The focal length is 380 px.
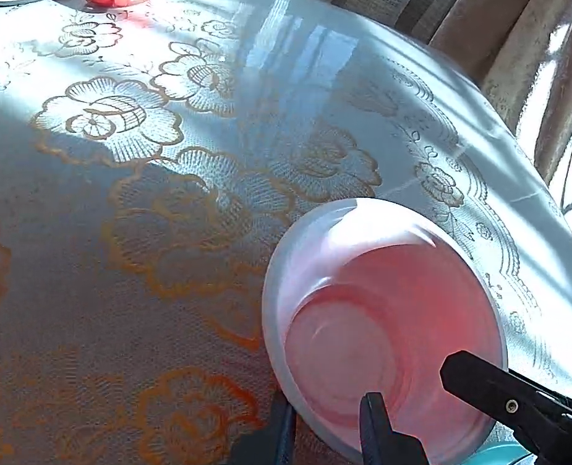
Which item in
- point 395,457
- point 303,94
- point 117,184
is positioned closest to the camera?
point 395,457

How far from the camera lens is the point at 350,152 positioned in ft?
1.016

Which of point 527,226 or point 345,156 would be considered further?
point 527,226

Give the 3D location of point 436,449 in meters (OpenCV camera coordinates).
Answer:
(0.062, 0.089, 0.130)

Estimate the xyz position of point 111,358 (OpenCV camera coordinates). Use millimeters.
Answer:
(-79, 53, 150)

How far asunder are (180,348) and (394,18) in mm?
979

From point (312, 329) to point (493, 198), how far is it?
294 mm

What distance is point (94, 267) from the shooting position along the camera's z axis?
0.574ft

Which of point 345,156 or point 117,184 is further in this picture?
point 345,156

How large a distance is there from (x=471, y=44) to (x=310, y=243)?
89.0 cm

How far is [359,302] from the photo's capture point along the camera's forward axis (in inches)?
7.46

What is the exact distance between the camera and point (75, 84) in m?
0.257

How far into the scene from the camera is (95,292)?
16.7 centimetres

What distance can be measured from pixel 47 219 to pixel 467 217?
32.8 centimetres

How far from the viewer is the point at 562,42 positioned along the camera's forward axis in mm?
601

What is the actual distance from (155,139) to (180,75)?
0.305ft

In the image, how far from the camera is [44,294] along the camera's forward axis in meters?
0.156

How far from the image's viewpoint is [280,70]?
0.362 meters

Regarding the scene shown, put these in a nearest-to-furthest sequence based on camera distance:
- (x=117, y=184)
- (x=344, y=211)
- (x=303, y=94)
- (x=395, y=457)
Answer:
(x=395, y=457), (x=344, y=211), (x=117, y=184), (x=303, y=94)

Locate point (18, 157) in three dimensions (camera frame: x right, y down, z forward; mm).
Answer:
(-172, -57, 199)

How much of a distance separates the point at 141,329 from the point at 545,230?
441mm

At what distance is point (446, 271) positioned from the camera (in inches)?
6.98

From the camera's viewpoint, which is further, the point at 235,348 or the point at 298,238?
the point at 235,348
